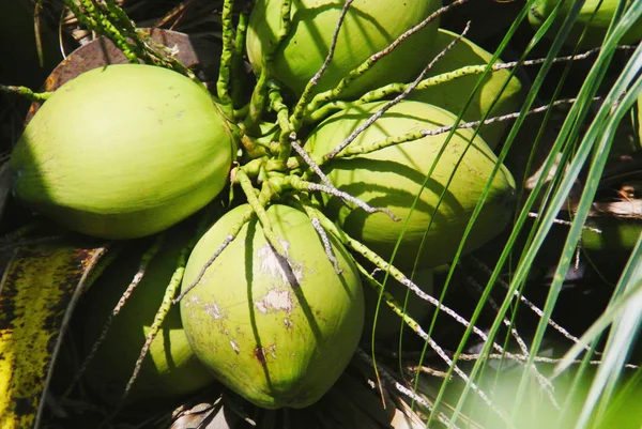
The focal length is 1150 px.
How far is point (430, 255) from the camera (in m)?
1.218
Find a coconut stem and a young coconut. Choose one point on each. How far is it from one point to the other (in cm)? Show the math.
Coconut stem: pixel (439, 129), depth ≈ 109.5 cm
Young coconut: pixel (123, 152), depth ≈ 115.3 cm
Difference in the image plane ≈ 31.1 cm
Depth difference = 115.3 − 109.5 = 5.8 cm
Total distance = √(difference in the image plane² + depth difference²) = √(31.1² + 5.8²) = 31.6 cm
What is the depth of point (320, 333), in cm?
112.9
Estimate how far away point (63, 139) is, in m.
1.163
